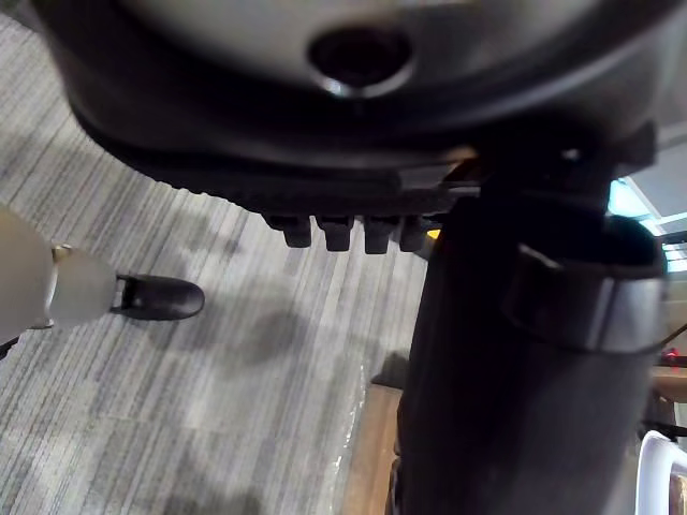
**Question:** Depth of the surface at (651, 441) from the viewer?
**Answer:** 339 mm.

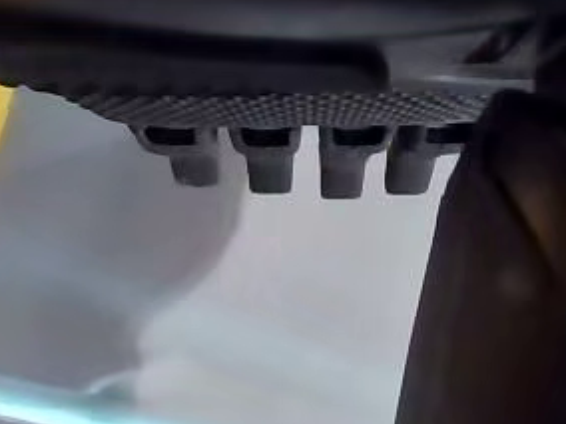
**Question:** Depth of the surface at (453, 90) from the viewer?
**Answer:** 69 mm.

